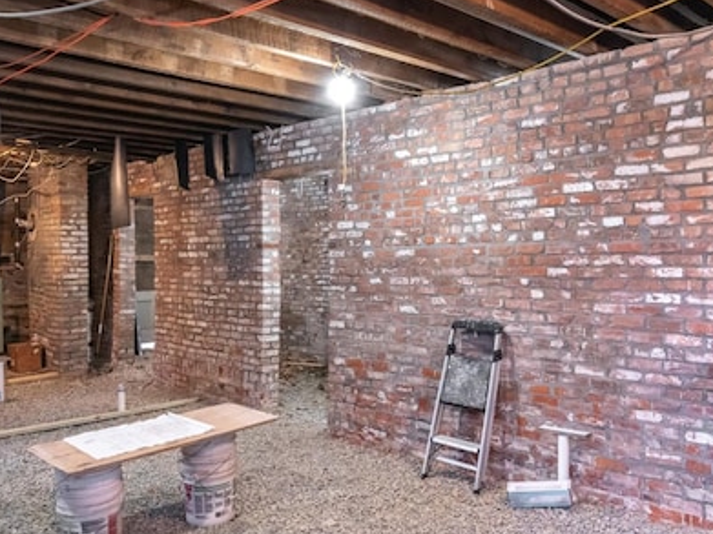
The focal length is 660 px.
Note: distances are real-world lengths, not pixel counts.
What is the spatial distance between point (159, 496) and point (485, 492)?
6.45ft

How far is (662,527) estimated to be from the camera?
11.1ft

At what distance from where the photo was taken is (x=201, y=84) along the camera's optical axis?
15.6ft

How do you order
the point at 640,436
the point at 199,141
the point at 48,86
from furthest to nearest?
the point at 199,141 > the point at 48,86 > the point at 640,436

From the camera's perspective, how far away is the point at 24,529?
3.59 metres

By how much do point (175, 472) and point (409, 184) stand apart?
2522 mm

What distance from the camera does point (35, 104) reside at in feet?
16.6

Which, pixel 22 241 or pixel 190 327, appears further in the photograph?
pixel 22 241

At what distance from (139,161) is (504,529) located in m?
5.87

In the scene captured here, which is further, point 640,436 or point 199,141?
point 199,141

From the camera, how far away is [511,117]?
4108 millimetres

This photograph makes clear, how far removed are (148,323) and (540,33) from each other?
283 inches

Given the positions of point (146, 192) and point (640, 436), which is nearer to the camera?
point (640, 436)

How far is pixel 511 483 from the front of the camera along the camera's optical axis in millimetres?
3832

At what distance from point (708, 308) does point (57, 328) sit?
288 inches

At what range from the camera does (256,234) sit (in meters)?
6.11

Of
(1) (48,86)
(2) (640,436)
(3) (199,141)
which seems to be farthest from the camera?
(3) (199,141)

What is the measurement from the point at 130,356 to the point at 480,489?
5.47m

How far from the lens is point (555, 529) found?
3.42 meters

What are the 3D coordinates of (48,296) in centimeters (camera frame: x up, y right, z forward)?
(-36, -379, 839)

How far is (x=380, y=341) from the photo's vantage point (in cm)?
494

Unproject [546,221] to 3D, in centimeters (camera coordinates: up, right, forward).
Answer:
(27, 114, 392)

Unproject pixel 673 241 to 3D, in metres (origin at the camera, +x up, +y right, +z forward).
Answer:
(0.13, 1.66, 3.38)
